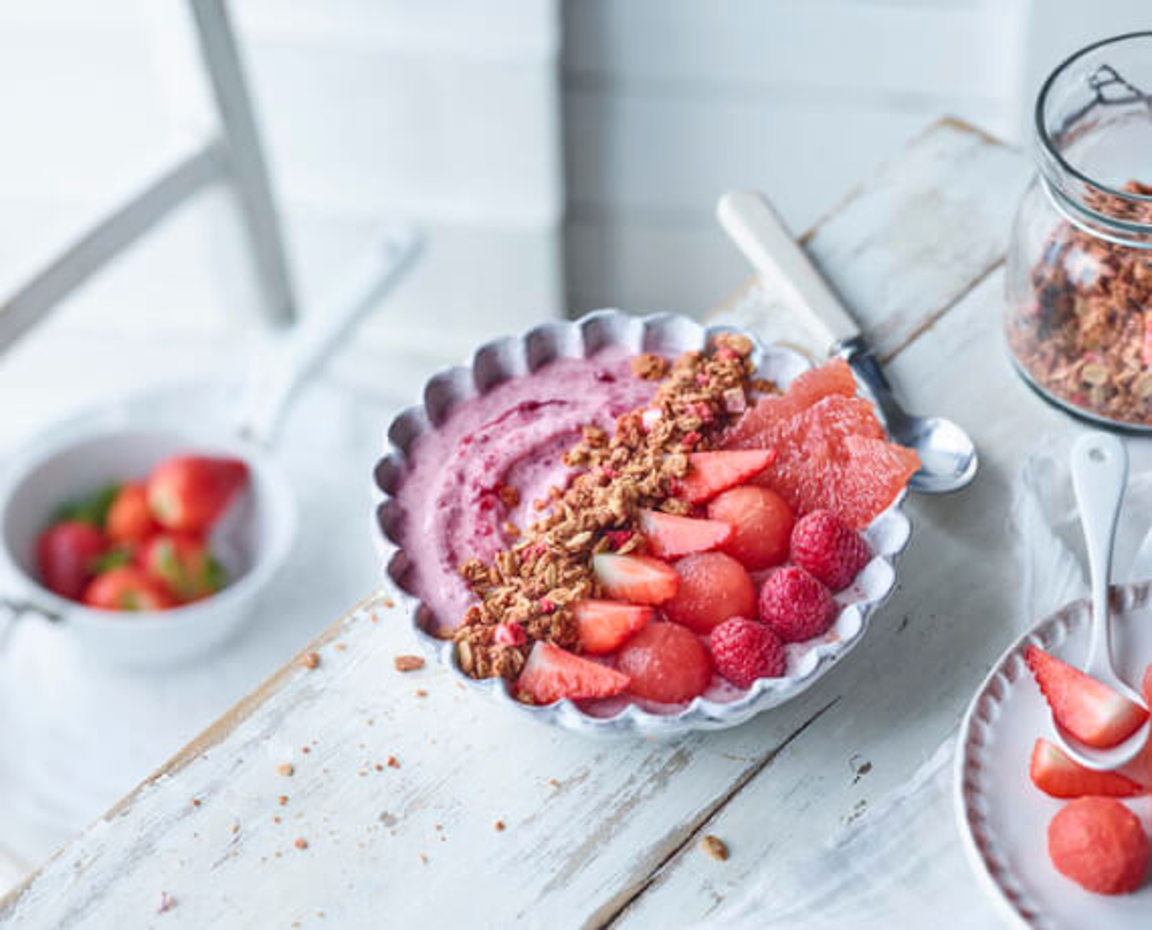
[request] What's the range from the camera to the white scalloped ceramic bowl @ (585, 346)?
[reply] Roughly 68.1 centimetres
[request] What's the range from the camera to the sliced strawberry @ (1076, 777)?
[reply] Roughly 57.3 centimetres
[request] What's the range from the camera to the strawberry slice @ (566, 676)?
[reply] Roughly 58.7 centimetres
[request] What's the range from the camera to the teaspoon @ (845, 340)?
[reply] Roughly 70.3 centimetres
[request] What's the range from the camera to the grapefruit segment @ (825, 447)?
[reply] Roughly 63.2 centimetres
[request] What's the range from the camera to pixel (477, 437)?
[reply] Roughly 65.6 centimetres
